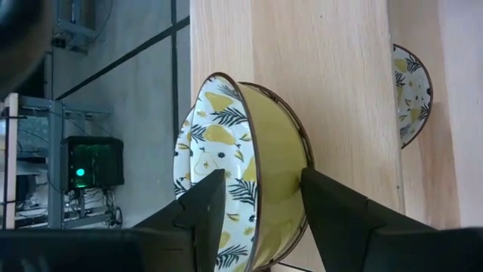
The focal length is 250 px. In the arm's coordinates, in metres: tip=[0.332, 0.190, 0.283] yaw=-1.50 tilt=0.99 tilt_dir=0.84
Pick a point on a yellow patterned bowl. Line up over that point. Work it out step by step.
Yellow patterned bowl: at (259, 157)
Going straight down, the gripper lands at: (410, 198)
Offset right in the image ~ 0.007 m (as if seen from straight overhead; perspective puts the point's pixel left of the landing spot)
Offset up in the image ~ 0.009 m
Image right, in the arm's axes = (cos(yaw), sin(yaw)) = (cos(-1.50), sin(-1.50)) = (0.071, -0.997)
Image up, in the arm's axes = (-sin(yaw), cos(yaw)) = (0.997, 0.071)
Move = offset right * image right + offset up * image up = 0.007 * (0.071, -0.997) + 0.009 * (0.997, 0.071) = (0.009, -0.006) m
New position = tip + move = (0.332, 0.190) + (0.009, -0.006) = (0.341, 0.184) m
Distance to move = sqrt(0.009**2 + (-0.006)**2) = 0.011 m
Lined up before moving (within 0.02 m)? 0.011 < 0.02, so yes
